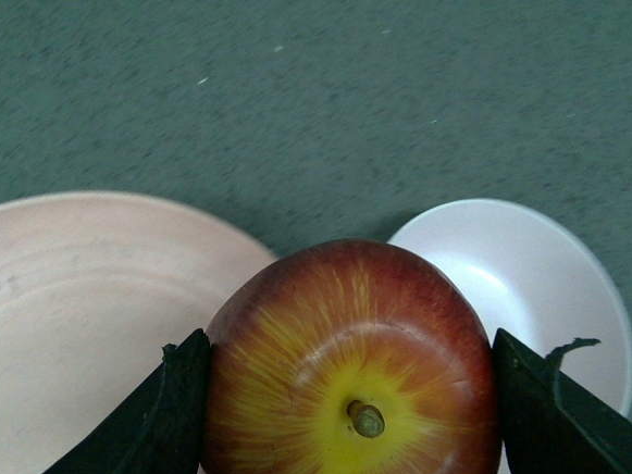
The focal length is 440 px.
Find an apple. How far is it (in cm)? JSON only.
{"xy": [352, 396], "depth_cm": 8.5}
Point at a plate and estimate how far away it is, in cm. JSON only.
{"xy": [531, 282], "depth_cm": 22.0}
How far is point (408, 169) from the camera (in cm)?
24.9
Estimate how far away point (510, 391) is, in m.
0.084
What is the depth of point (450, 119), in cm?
26.6
